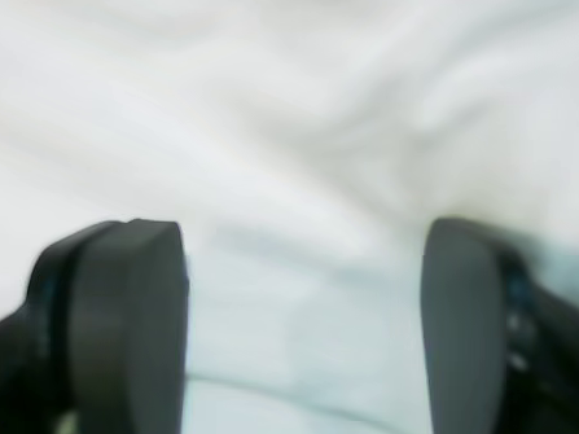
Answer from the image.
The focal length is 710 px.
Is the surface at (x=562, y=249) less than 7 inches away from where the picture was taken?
Yes
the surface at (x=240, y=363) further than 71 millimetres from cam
Yes
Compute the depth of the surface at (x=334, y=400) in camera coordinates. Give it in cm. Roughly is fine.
Depth: 12 centimetres.
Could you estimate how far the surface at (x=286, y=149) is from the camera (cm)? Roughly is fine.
The surface at (x=286, y=149) sits about 13 centimetres away.
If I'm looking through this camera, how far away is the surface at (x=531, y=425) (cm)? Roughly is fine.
Roughly 8 centimetres from the viewpoint.
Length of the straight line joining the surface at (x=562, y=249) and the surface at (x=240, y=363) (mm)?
About 63 millimetres, straight-line.
